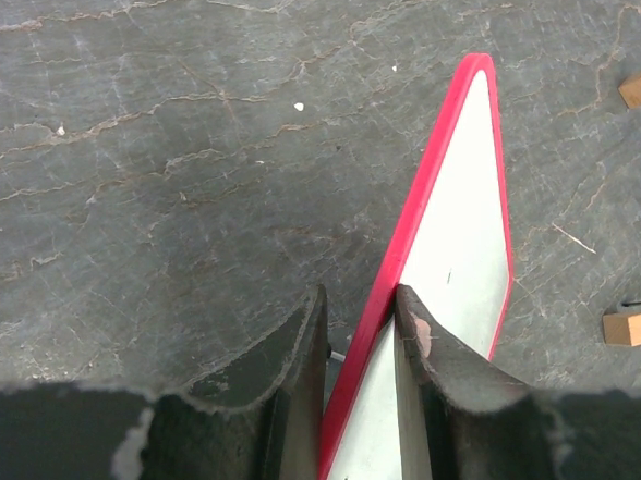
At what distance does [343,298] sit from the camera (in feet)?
1.174

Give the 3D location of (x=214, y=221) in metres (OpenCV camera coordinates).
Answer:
(-0.071, -0.013, 0.330)

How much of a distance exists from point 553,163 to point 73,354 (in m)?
0.441

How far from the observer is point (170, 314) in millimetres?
313

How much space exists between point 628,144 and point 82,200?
0.550m

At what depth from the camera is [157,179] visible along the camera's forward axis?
31.9 centimetres

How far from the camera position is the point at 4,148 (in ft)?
0.954

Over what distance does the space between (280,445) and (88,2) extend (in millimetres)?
341

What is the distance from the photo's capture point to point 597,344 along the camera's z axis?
1.495 ft

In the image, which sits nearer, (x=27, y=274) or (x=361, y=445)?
(x=361, y=445)

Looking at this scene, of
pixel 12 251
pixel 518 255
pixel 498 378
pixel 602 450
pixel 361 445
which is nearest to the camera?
pixel 602 450

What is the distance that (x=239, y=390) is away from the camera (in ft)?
0.240

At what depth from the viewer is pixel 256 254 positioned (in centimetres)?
33.8

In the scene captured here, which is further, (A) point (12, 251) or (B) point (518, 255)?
(B) point (518, 255)

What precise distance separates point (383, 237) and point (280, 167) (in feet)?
0.322

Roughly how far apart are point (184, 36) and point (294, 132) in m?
0.099

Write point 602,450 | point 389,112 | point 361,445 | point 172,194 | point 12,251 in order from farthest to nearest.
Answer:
point 389,112 > point 172,194 > point 12,251 > point 361,445 > point 602,450

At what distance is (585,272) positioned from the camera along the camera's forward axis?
0.460m

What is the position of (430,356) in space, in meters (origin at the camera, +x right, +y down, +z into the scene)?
(0.021, 0.022, 0.087)

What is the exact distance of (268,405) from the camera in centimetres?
6.3

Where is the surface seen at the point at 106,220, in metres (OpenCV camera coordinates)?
(-0.132, -0.012, 0.306)

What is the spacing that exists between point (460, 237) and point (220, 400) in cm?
14.8
